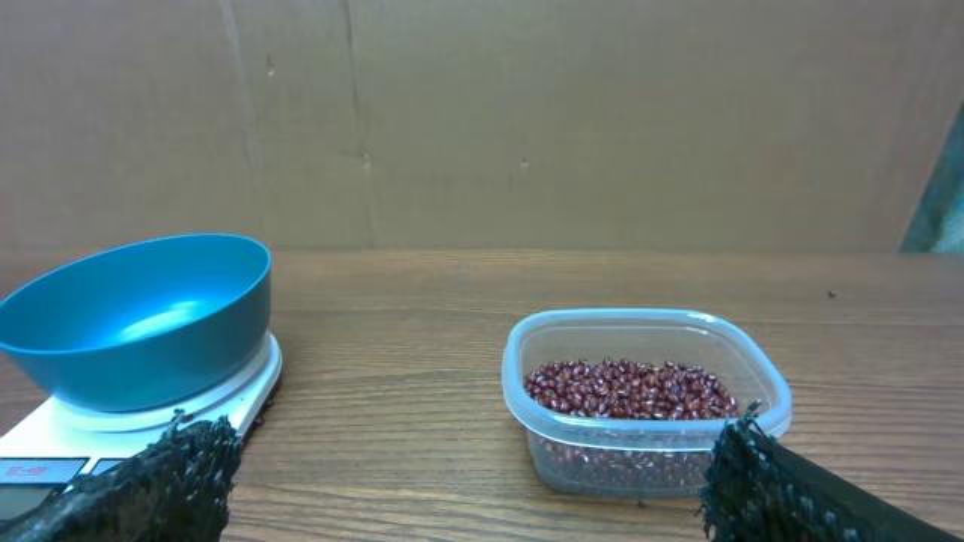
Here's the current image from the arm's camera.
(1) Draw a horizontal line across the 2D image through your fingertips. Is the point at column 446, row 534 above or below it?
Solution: The point at column 446, row 534 appears below the fingertips in the 2D image.
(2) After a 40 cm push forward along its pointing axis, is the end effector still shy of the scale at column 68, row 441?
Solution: No.
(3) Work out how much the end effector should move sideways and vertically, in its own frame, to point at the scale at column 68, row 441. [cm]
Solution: Shift 26.6 cm left and 16.2 cm down.
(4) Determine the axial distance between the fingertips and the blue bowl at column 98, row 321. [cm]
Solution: That'd be 25.1 cm.
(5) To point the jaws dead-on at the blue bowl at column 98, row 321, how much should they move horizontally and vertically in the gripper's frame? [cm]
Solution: You'd move 29.7 cm left and 12.3 cm down.
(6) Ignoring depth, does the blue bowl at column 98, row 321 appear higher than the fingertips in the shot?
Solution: Yes.
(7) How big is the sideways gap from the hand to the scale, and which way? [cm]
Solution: It's 26.6 cm left.
